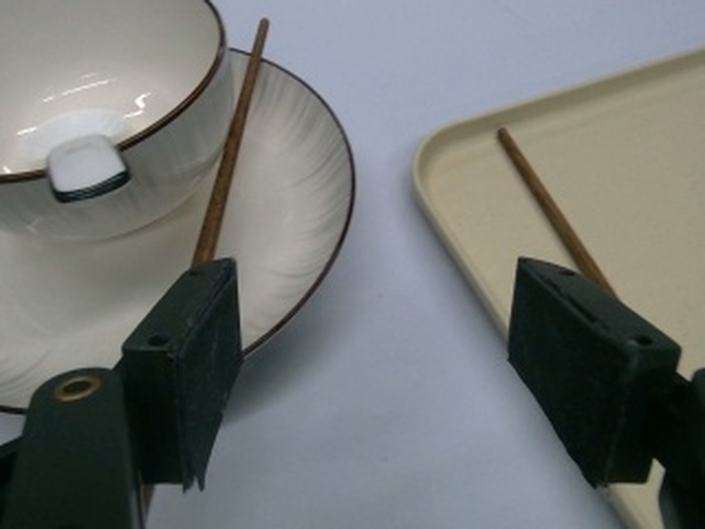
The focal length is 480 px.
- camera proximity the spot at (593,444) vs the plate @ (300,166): the spot at (593,444)
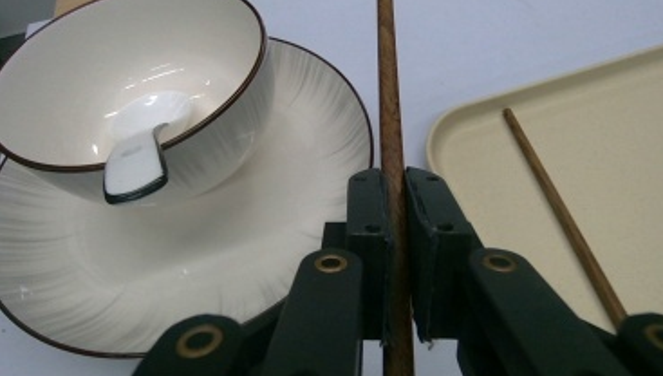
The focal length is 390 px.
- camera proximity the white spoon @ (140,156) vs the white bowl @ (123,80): the white spoon
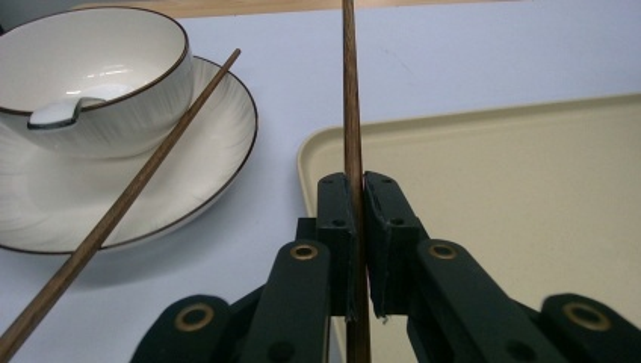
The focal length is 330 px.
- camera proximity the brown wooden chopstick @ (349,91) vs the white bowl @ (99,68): the brown wooden chopstick
